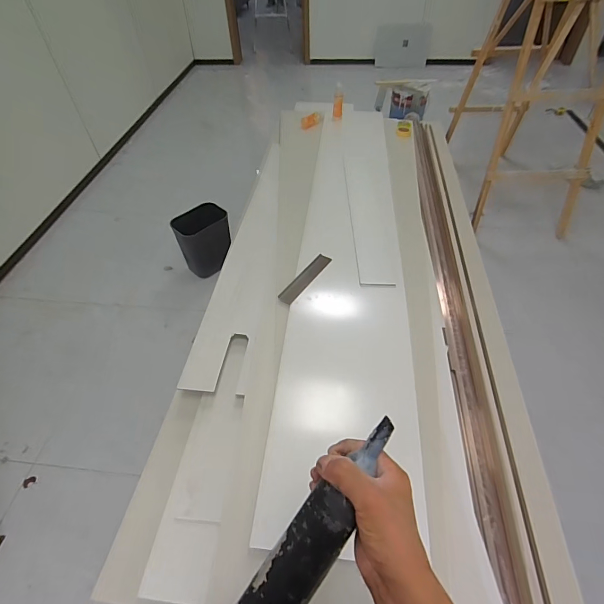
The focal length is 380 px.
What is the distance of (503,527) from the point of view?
1028 millimetres

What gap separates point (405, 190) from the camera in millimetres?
2133

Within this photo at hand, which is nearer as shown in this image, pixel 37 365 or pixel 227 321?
pixel 227 321

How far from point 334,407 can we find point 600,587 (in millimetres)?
1237

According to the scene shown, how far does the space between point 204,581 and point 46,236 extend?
236.6cm

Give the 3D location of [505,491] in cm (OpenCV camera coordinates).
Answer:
(59.5, 55.3, 109.5)

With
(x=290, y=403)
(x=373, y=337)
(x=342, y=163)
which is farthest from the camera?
(x=342, y=163)

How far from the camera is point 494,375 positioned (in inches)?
53.96

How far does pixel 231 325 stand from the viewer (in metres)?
1.395

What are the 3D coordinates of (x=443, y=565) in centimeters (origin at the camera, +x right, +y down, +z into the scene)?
(33.8, 63.3, 90.0)

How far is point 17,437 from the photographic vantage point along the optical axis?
150.0 centimetres

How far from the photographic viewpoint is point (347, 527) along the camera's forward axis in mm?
343

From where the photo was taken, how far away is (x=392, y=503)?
1.074 feet

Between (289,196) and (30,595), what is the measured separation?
6.386 feet

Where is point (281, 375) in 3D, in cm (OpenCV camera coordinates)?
(-6.4, 23.1, 118.8)

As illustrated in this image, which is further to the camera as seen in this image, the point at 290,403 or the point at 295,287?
the point at 295,287

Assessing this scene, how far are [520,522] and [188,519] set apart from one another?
0.913 m

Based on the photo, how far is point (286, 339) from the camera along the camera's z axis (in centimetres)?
128.6

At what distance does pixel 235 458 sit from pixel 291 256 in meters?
0.908

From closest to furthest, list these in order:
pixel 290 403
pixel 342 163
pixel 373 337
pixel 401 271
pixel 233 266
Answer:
pixel 290 403, pixel 373 337, pixel 401 271, pixel 233 266, pixel 342 163

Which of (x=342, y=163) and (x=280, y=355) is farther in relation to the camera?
(x=342, y=163)

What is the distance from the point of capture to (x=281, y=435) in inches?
42.06

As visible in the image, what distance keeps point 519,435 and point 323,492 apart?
44.99 inches
